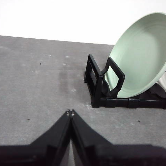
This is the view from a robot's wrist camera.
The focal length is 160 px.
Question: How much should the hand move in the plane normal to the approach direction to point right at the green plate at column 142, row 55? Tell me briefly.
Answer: About 16.4 cm right and 0.5 cm up.

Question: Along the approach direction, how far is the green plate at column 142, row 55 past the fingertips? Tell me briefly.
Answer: Roughly 24.3 cm.

